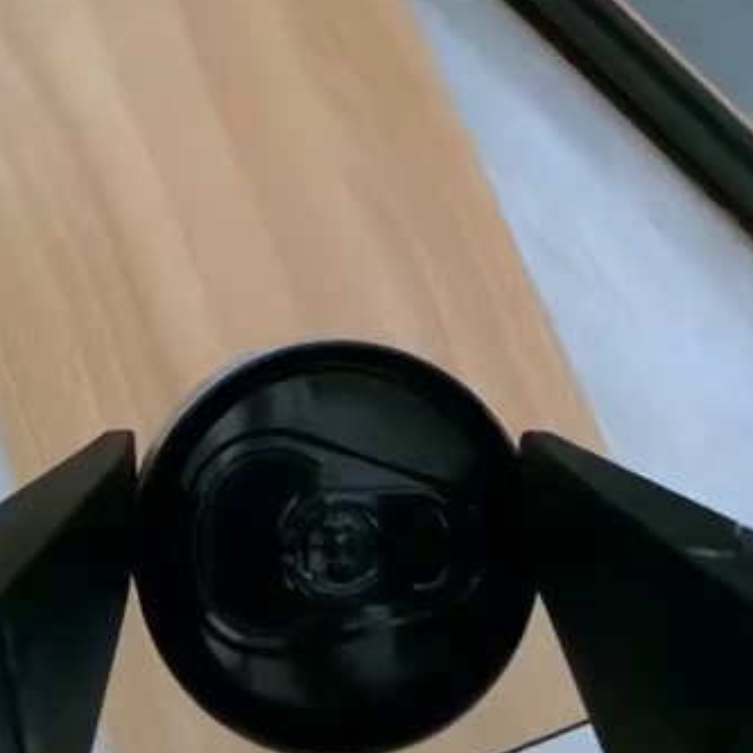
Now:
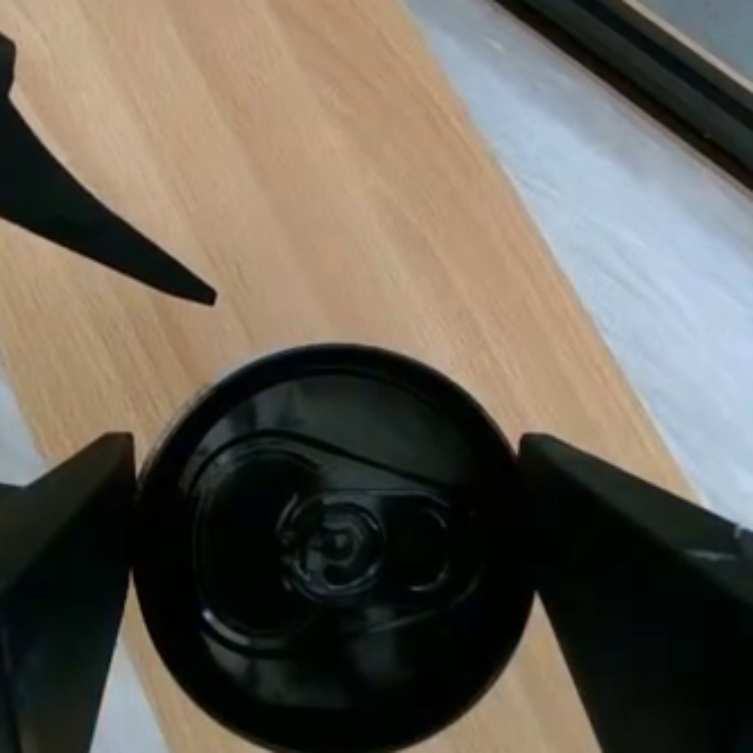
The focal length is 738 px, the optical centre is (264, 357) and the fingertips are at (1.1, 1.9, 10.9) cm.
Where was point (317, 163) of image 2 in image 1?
[295, 134]
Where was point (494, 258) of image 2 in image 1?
[458, 242]
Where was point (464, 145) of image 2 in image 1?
[441, 126]
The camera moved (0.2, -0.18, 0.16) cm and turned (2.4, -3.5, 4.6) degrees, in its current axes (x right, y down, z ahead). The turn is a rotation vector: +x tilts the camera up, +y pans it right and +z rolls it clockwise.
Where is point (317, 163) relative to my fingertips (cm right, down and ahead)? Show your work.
Match in image 1: (295, 134)
Lens distortion: small
Without the rotation = (295, 134) rotated by (-2.4, 3.5, -4.6) degrees = (323, 163)
Shift in x = 323 - 317 = 6 px, too small to triangulate
Depth ~ 27.2 cm
Right of the camera = (x - centre x) * depth / focal length = (317 - 264) * 27.2 / 738 = 2.0 cm
Down from the camera = (y - centre y) * depth / focal length = (163 - 357) * 27.2 / 738 = -7.2 cm
From the fingertips = (right, down, depth) - fingertips = (2.0, -7.2, 27.2) - (1.1, 1.9, 10.9) = (0.9, -9.1, 16.3) cm
Between the fingers? no
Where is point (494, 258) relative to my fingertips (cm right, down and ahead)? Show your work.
Match in image 1: (458, 242)
Lens distortion: small
Without the rotation = (458, 242) rotated by (-2.4, 3.5, -4.6) degrees = (497, 255)
Shift in x = 497 - 494 = 3 px, too small to triangulate
Depth ~ 25.9 cm
Right of the camera = (x - centre x) * depth / focal length = (494 - 264) * 25.9 / 738 = 8.1 cm
Down from the camera = (y - centre y) * depth / focal length = (258 - 357) * 25.9 / 738 = -3.5 cm
From the fingertips = (right, down, depth) - fingertips = (8.1, -3.5, 25.9) - (1.1, 1.9, 10.9) = (7.0, -5.4, 15.0) cm
Between the fingers? no
